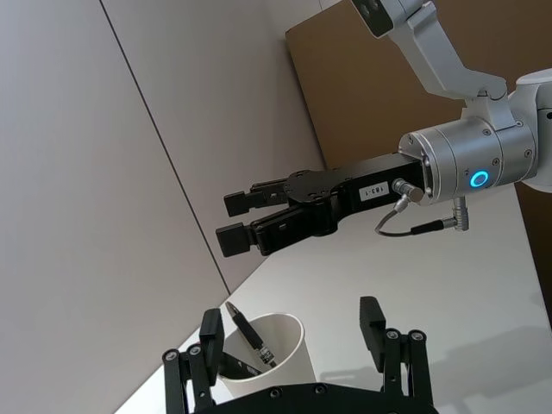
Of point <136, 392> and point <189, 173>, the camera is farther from point <189, 173>.
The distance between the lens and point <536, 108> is 24.9 centimeters.
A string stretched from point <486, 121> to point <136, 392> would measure 54.3 centimeters.
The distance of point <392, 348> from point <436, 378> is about 25.8 centimeters.
